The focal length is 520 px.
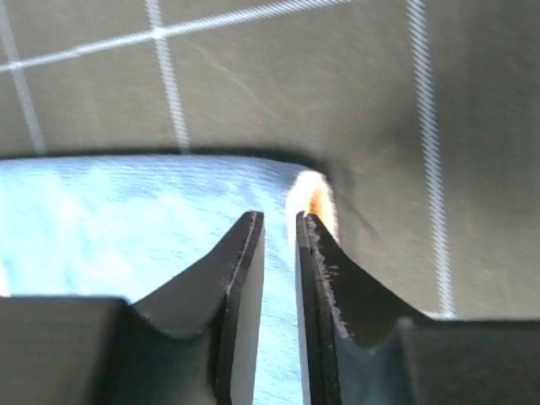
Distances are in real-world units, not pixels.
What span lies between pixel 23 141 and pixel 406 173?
0.22 meters

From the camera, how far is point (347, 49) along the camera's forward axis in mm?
159

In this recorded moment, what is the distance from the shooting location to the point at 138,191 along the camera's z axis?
236 millimetres

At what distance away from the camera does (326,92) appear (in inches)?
6.68

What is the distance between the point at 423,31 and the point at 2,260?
29.6 centimetres

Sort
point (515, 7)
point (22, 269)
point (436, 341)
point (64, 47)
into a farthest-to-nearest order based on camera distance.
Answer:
point (22, 269) > point (64, 47) > point (515, 7) > point (436, 341)

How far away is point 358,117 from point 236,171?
5.3cm

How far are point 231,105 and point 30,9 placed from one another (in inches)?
4.85

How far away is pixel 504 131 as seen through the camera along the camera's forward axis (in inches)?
5.58

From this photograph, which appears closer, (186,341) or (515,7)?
(186,341)

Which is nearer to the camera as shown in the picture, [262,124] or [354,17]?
[354,17]

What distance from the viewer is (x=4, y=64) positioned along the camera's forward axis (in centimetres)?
27.2

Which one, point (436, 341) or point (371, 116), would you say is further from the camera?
point (371, 116)

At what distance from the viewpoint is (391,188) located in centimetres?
16.9

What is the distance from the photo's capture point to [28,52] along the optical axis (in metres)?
0.26

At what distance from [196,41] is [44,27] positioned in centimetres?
9.5

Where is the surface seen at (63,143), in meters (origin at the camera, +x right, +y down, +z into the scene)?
(-0.105, -0.030, 0.266)

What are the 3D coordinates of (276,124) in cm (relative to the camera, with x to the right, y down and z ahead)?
(0.2, -2.8, 18.5)

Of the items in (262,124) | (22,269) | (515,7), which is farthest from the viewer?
(22,269)

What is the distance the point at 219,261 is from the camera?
4.05 inches

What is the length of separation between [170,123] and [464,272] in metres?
0.13

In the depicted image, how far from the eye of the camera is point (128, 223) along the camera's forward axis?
9.82 inches

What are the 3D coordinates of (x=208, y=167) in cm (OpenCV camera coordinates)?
(-2.4, -1.4, 20.5)
